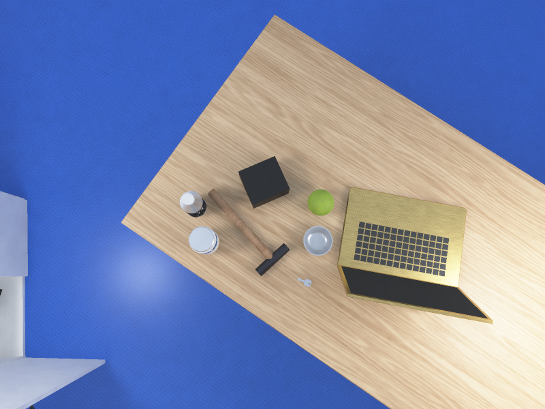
If I'm looking through this camera, how far away is the hammer at column 250, row 235? Answer in feet. Leave out the unit.
4

If I'm looking through this camera, how far away is the box at column 263, row 182? Answer in feet. Leave out the unit.
4

If I'm looking through this camera, how far away is the surface at column 355, row 244? Answer in feet. Leave out the unit.
4

If I'm looking through this camera, how far away is the laptop at column 405, row 253? Answer in feet. Leave out the unit.
4

